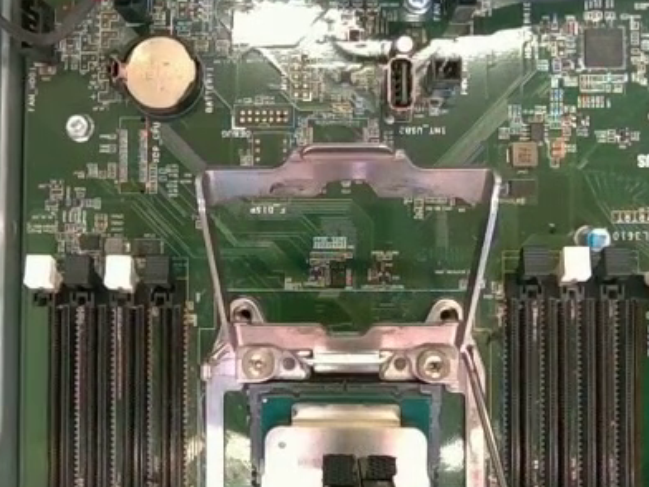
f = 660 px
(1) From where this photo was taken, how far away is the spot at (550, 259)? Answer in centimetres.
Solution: I'd estimate 16.4 centimetres.
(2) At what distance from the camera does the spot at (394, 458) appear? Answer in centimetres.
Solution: It's about 15.7 centimetres away.
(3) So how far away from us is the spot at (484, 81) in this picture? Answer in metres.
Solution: I'd estimate 0.181 metres.
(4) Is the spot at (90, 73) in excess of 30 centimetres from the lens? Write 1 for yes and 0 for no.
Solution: 0
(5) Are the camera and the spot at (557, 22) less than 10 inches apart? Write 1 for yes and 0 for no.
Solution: 1
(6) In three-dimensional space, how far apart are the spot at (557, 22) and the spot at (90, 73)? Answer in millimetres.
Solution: I'd say 131 millimetres.
